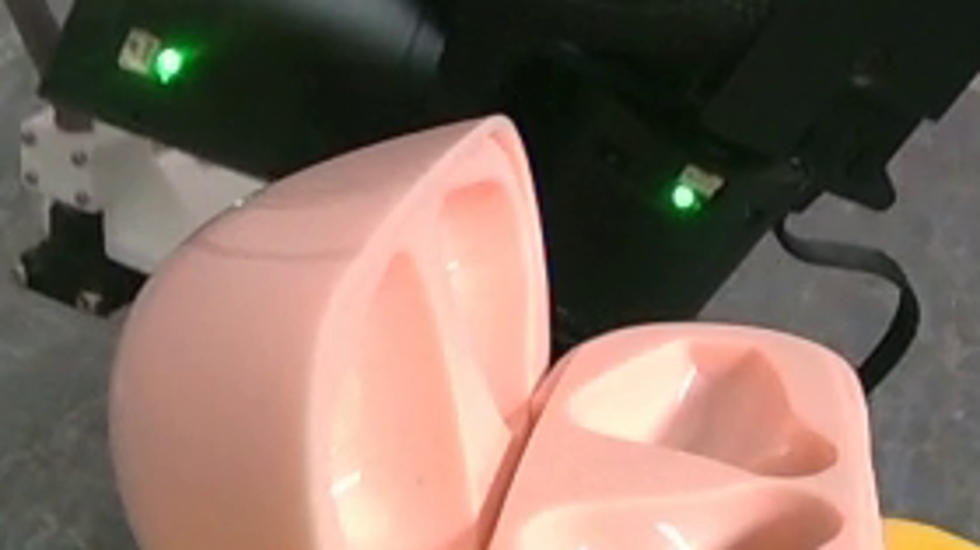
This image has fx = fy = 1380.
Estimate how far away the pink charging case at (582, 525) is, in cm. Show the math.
Actual size ≈ 3.7 cm
Endpoints: (134, 525), (880, 525)
Size in pixels = 880 - 134 = 746 px
Distance = focal length · actual size / size in pixels = 1380 · 3.7 / 746 = 6.8 cm
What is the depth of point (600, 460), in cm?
7.6
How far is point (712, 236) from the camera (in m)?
0.23
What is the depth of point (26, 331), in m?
0.41
